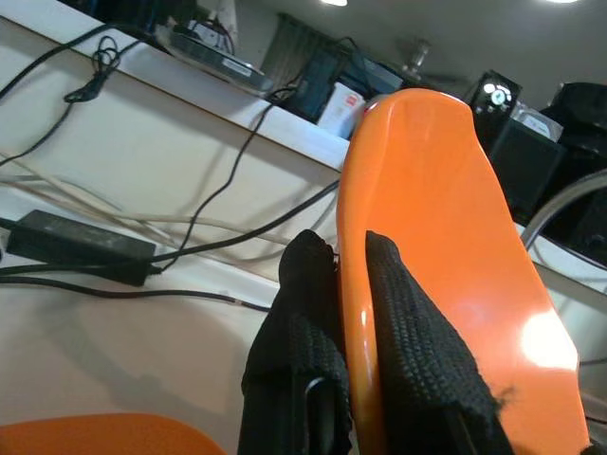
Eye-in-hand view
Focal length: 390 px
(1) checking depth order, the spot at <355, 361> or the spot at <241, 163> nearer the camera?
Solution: The spot at <355, 361>
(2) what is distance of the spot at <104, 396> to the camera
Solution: 27.4cm
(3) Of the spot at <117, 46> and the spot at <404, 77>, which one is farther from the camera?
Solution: The spot at <404, 77>
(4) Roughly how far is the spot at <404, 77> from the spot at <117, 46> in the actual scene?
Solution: 34.1cm
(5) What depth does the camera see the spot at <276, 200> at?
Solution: 47.6cm
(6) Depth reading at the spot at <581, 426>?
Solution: 15.3cm
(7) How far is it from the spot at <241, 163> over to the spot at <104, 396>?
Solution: 27.7cm
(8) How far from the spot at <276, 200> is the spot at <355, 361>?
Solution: 42.2cm
